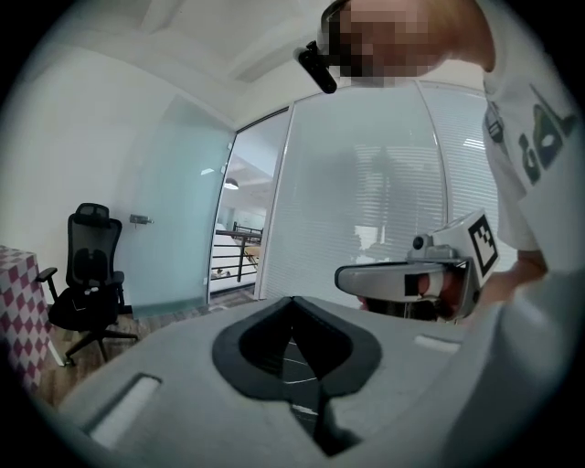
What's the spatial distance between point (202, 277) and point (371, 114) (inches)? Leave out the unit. 92.7
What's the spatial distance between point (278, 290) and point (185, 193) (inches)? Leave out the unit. 54.7
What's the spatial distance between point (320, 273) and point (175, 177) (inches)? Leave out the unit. 64.7
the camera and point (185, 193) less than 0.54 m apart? no
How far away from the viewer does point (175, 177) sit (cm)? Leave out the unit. 112.7
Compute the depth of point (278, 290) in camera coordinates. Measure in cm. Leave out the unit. 96.2
